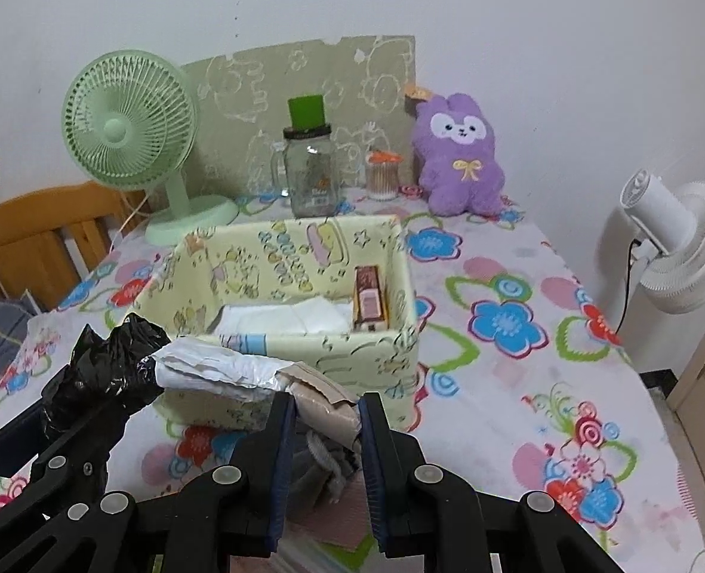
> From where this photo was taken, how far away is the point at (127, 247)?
54.8 centimetres
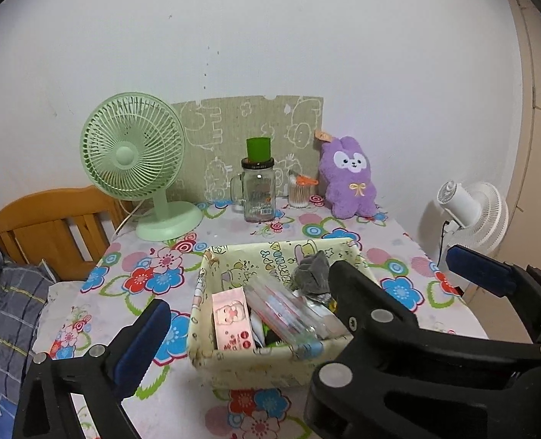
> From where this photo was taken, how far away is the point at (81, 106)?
44.7 centimetres
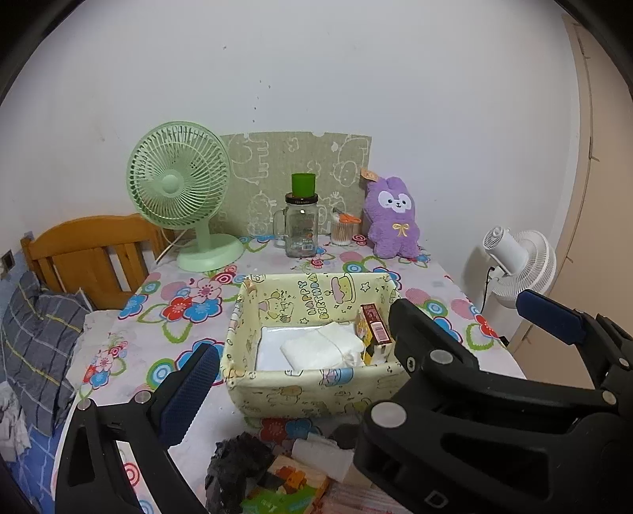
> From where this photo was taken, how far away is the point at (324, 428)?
23.0 centimetres
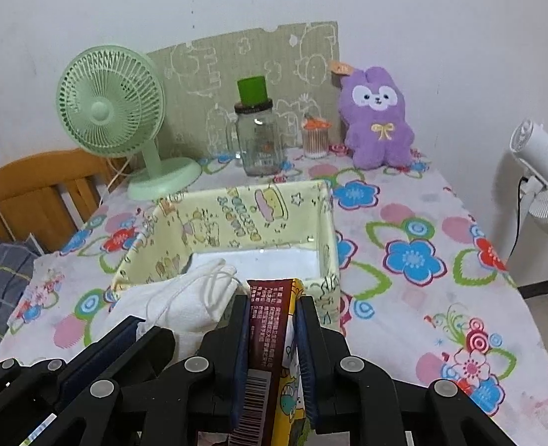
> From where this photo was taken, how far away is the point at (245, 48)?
57.2 centimetres
